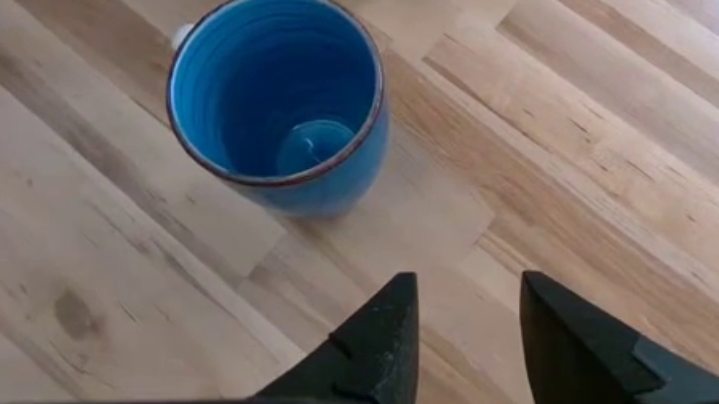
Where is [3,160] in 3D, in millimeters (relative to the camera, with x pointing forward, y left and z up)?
(337, 209, 25)

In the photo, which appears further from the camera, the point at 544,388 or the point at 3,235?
the point at 3,235

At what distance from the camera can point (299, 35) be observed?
244 mm

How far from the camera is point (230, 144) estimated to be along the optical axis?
0.26 meters

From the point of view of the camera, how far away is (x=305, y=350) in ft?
0.94

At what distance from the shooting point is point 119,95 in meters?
0.34

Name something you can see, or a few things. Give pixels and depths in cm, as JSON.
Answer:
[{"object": "blue mug", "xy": [277, 99], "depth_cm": 28.3}]

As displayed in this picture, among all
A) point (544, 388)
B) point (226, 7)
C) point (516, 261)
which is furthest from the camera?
point (516, 261)

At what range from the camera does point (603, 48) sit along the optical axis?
0.31 m

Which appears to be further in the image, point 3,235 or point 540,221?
point 3,235

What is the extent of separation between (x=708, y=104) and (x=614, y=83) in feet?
0.19

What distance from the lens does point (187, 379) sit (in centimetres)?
29.0

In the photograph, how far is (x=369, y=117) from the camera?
0.20 m

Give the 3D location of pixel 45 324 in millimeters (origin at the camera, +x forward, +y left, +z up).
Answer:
(307, 170, -68)

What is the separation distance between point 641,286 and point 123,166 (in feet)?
1.01

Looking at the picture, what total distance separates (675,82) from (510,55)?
104mm

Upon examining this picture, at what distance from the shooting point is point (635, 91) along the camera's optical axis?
0.30 metres

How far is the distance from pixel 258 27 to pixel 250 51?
0.01m
